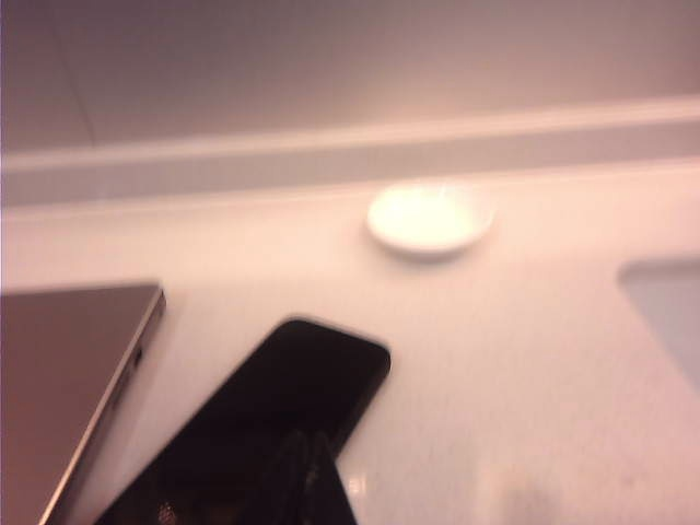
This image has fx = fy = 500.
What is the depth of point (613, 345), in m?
0.311
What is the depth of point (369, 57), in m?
0.449
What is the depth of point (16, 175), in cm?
48.7
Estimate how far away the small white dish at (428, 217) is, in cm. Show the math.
Physical size ≈ 10.4 cm
Edges: (365, 221), (491, 221)
Size in pixels = 491 - 365 = 126 px
Distance from the camera = focal length × physical size / size in pixels = 500 × 10.4 / 126 = 41.3 cm
